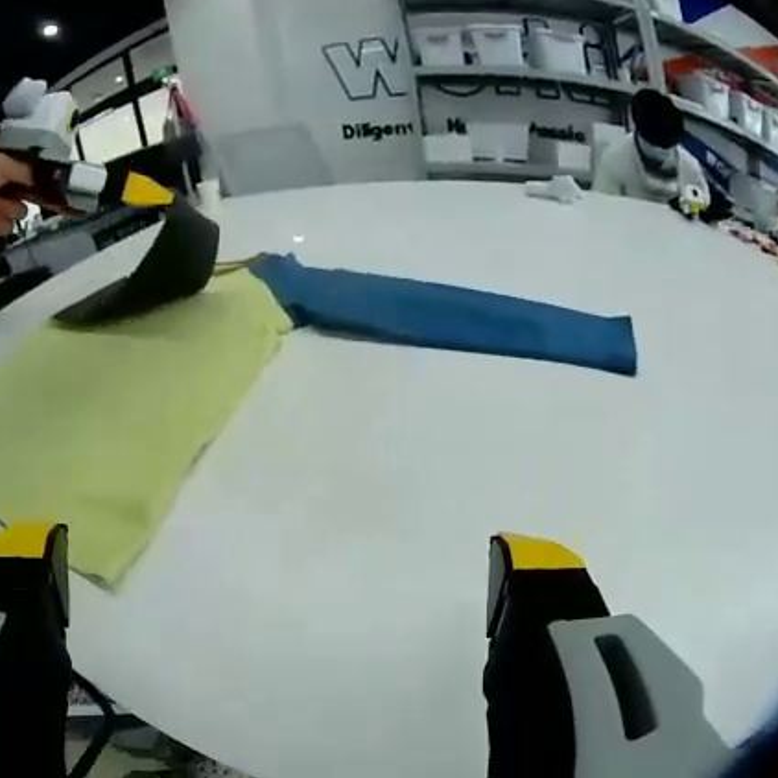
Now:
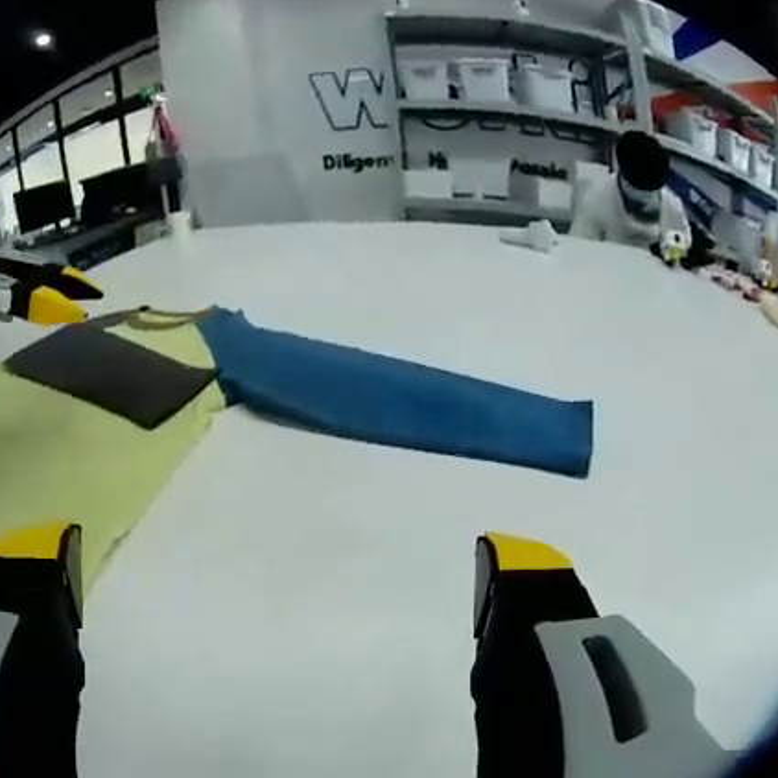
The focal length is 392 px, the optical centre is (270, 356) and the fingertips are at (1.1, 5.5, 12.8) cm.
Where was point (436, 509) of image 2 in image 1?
[490, 417]
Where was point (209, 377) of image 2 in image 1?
[271, 307]
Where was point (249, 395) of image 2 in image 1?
[316, 316]
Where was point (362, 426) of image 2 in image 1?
[424, 335]
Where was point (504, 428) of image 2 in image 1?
[554, 336]
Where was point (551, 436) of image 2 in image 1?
[597, 342]
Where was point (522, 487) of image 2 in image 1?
[575, 386]
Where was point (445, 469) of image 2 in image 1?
[502, 371]
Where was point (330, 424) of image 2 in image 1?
[396, 335]
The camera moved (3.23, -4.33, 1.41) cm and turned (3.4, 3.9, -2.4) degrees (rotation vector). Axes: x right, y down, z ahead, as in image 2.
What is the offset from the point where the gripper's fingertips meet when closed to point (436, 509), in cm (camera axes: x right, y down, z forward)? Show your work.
Match in image 1: (490, 417)
Lens distortion: too large to triangulate
Estimated depth ≈ 19.8 cm
Right of the camera ≈ 9.5 cm
Down from the camera ≈ 8.8 cm
Offset = (right, down, depth) - fingertips = (9.5, 8.8, 19.8) - (1.1, 5.5, 12.8) = (8.4, 3.3, 7.0) cm
Would the fingertips close on that exact spot? no
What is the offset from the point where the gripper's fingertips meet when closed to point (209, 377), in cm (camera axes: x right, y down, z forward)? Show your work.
Match in image 1: (271, 307)
Lens distortion: small
Corrected for the turn = (271, 307) rotated by (-3.4, -3.9, 2.4) degrees = (246, 330)
Disparity in y = 330 - 377 = -47 px
Pixels from centre = 330 - 356 = -26 px
Depth = (focal length × move down - pixels from centre × move ahead) / disparity = (392 × (-4.33) - (-26) × 1.41) / (-47) = (-1697.36 - (-36.66)) / (-47) = -1660.7 / (-47) = 35.3 cm
Right of the camera = (x - centre x) × depth / focal length = (209 - 270) × 35.3 / 392 = -5.5 cm
Down from the camera = (y - centre y) × depth / focal length = (377 - 356) × 35.3 / 392 = 1.9 cm
Offset = (right, down, depth) - fingertips = (-5.5, 1.9, 35.3) - (1.1, 5.5, 12.8) = (-6.6, -3.6, 22.5) cm
Would the fingertips close on that exact spot? no
